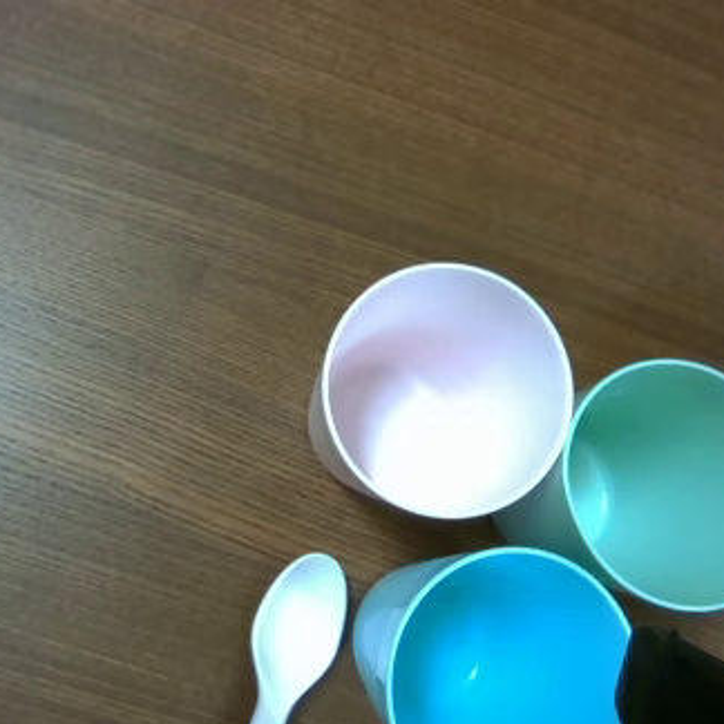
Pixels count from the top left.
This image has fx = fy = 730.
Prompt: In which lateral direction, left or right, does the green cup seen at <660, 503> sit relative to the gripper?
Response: Right

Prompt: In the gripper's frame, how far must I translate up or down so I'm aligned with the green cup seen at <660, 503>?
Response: Down: 0.079 m

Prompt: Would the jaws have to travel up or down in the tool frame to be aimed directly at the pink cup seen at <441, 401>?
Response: Down

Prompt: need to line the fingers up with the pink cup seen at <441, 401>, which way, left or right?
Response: Right

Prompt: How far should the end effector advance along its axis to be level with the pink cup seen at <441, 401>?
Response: 0.189 m

